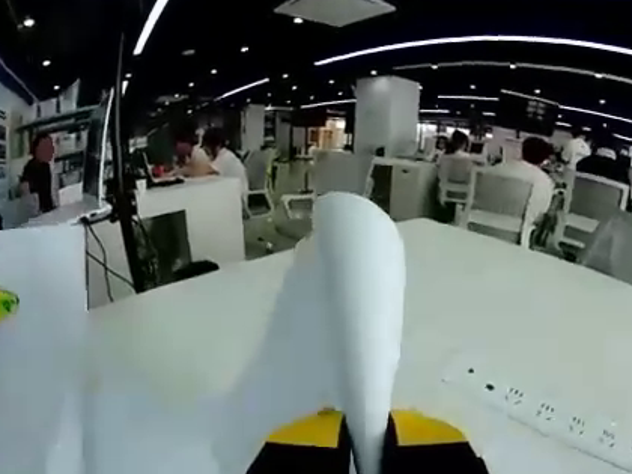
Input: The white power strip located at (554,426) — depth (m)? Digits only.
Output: 0.206
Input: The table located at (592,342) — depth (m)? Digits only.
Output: 0.321
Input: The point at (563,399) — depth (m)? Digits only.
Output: 0.237
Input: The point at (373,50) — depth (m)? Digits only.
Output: 4.351
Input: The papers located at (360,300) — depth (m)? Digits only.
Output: 0.099
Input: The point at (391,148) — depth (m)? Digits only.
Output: 6.482
